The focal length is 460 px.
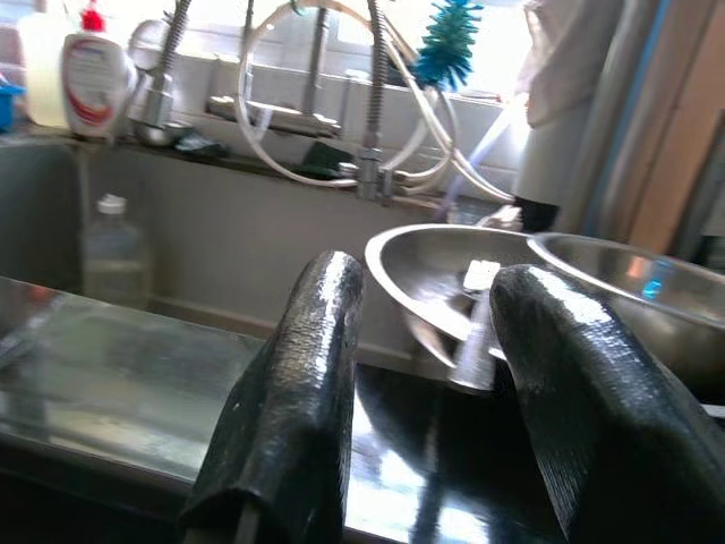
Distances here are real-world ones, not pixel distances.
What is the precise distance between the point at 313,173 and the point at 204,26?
0.980 ft

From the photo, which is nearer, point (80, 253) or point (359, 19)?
point (359, 19)

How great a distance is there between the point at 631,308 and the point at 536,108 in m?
0.32

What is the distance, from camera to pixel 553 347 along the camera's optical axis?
7.0 cm

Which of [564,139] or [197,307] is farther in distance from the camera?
[197,307]

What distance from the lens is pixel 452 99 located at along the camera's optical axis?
583 millimetres

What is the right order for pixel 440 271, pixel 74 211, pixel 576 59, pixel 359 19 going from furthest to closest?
pixel 74 211
pixel 359 19
pixel 576 59
pixel 440 271

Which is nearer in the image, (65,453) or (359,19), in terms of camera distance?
(65,453)

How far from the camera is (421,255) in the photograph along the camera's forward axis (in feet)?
0.88

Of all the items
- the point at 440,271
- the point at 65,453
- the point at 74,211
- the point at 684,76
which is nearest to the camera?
the point at 65,453

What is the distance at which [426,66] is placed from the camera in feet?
1.47

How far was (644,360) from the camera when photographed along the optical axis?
0.06 metres

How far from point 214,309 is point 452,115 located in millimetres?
425

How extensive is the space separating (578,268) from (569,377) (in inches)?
8.64

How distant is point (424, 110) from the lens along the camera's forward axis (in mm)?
524

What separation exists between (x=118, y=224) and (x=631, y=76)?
576 millimetres

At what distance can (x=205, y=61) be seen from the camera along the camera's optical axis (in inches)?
24.74

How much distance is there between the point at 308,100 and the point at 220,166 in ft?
0.47

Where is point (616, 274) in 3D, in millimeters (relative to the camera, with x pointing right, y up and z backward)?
(148, -7, -267)

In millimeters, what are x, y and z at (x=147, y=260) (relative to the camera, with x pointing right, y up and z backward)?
(-294, 4, -625)

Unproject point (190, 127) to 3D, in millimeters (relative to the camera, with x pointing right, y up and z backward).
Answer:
(-237, 187, -630)

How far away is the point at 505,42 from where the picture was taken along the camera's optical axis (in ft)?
1.82

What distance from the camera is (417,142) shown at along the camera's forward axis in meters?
0.58
